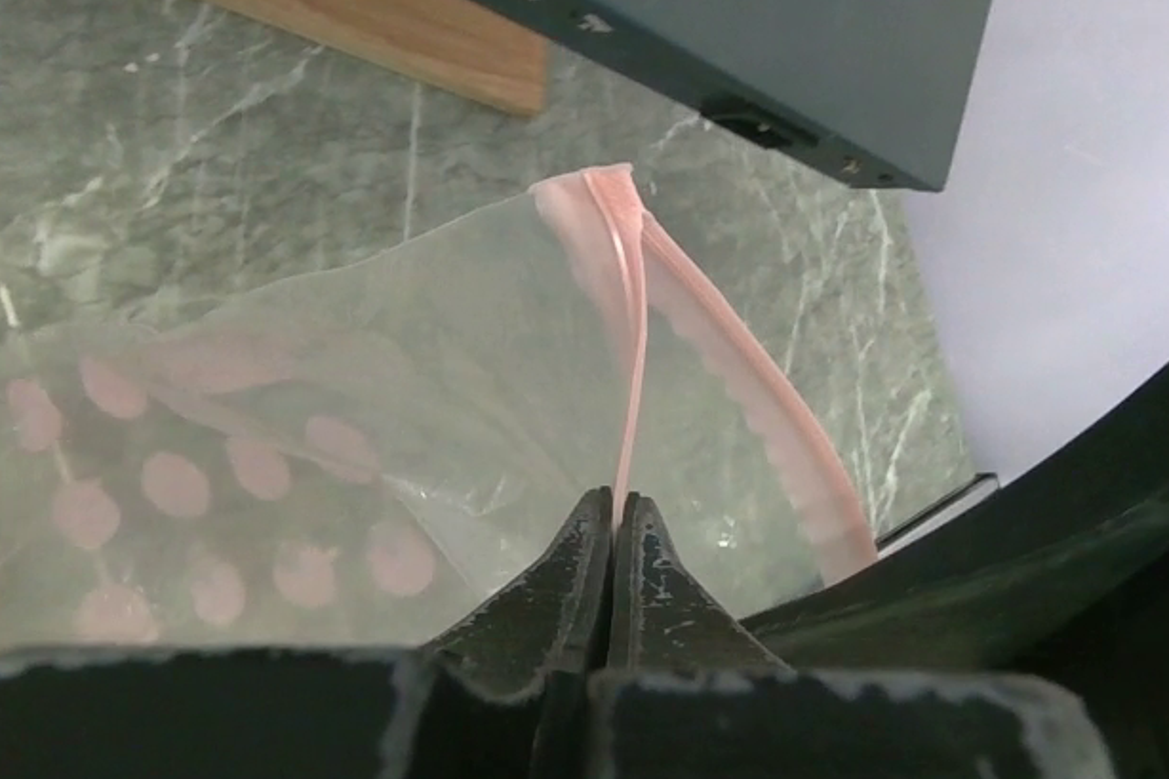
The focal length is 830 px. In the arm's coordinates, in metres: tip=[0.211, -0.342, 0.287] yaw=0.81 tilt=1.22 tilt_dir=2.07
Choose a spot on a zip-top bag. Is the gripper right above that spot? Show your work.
Zip-top bag: pixel (330, 400)
Where the gripper would land: (248, 556)
Offset right in the image ≈ 0.028 m
Offset up in the image ≈ 0.074 m
Image right, in the arm's axes = (cos(yaw), sin(yaw)) = (cos(0.81), sin(0.81)) = (0.689, 0.724)
Image up, in the arm's axes = (-sin(yaw), cos(yaw)) = (-0.724, 0.689)
Move = offset right × image right + offset up × image up = 0.028 × (0.689, 0.724) + 0.074 × (-0.724, 0.689) = (-0.034, 0.071) m
Target = tip + move = (0.211, -0.342) + (-0.034, 0.071) = (0.177, -0.271) m
Distance to move = √((-0.034)² + 0.071²) = 0.079 m
Lined up (within 0.02 m)? 0.079 ≥ 0.02, so no
